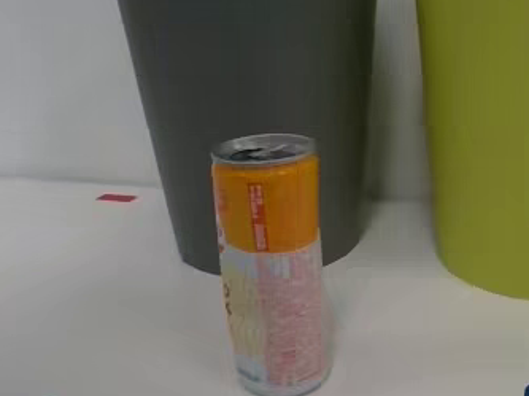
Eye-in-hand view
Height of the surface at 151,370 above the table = 0.0 centimeters
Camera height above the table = 21.3 centimeters
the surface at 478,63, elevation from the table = 15.6 centimeters
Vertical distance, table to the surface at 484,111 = 12.7 centimeters
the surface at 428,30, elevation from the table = 17.3 centimeters
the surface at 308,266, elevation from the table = 7.8 centimeters
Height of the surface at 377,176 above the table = 2.2 centimeters
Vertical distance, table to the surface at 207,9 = 19.6 centimeters
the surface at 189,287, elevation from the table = 0.0 centimeters
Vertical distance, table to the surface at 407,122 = 7.7 centimeters
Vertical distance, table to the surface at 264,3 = 19.7 centimeters
